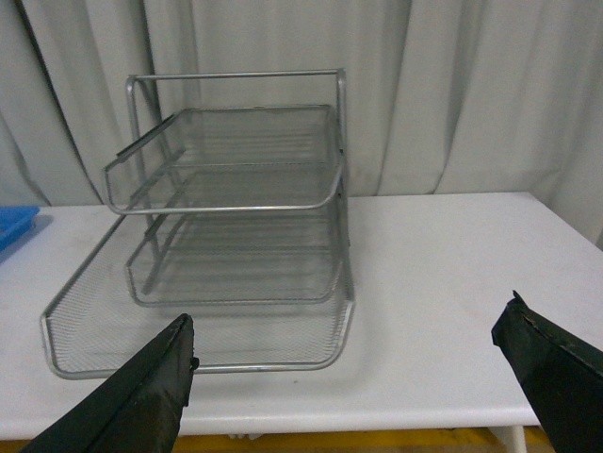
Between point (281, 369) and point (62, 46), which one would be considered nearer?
point (281, 369)

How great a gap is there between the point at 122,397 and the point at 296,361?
24.3cm

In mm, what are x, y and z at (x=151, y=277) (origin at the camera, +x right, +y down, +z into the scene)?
(-209, 65, 519)

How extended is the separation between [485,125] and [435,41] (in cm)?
17.1

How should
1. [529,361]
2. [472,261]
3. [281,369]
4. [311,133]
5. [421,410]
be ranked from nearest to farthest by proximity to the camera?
[529,361], [281,369], [421,410], [472,261], [311,133]

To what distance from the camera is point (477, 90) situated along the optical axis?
62.8cm

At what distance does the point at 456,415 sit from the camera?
357mm

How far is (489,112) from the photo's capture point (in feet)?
2.11

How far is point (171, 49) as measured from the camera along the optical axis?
58.9 cm

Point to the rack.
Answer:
(226,207)

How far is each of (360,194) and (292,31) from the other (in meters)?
0.32

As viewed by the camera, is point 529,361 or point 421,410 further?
point 421,410

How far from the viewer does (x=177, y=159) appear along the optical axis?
2.059 feet

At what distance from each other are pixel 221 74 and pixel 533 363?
604 mm

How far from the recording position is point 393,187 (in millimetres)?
745

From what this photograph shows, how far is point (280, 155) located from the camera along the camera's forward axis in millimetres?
706

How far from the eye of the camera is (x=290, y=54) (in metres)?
0.61

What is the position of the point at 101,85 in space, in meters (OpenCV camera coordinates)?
(-0.340, -0.247, 0.630)
